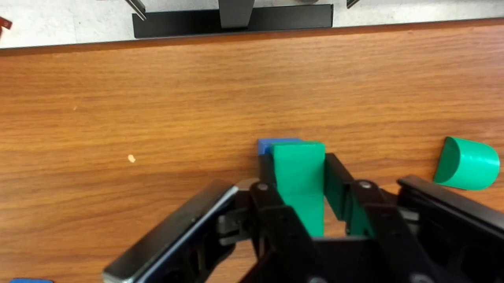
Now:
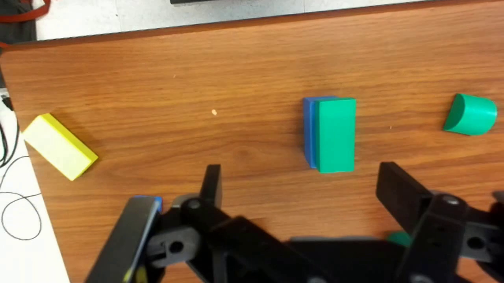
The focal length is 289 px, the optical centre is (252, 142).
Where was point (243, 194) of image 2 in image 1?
hidden
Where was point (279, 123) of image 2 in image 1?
[222, 174]
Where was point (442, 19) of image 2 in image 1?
[423, 45]
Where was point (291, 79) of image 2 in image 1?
[237, 115]
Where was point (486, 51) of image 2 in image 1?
[478, 85]
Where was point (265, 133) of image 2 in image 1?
[202, 187]
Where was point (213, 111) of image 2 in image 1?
[130, 158]
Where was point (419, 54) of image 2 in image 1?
[398, 86]
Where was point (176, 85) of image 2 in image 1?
[77, 121]
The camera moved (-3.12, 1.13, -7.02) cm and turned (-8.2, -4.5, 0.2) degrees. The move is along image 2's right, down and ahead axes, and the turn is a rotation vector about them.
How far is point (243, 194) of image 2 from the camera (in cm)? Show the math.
Same point in image 1: hidden, so can't triangulate
Depth ~ 29.8 cm
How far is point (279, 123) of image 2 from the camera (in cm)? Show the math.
Same point in image 1: (222, 174)
Lens distortion: small
Corrected for the turn = (222, 174) rotated by (8.2, 4.5, -0.2) degrees = (245, 132)
Shift in x = 245 - 279 = -34 px
Pixels from centre = 245 - 252 = -7 px
Depth = (focal length * move right - pixels from centre * move ahead) / shift = (289 * (-3.12) - (-7) * (-7.02)) / (-34) = (-901.68 - 49.14) / (-34) = -950.82 / (-34) = 28.0 cm
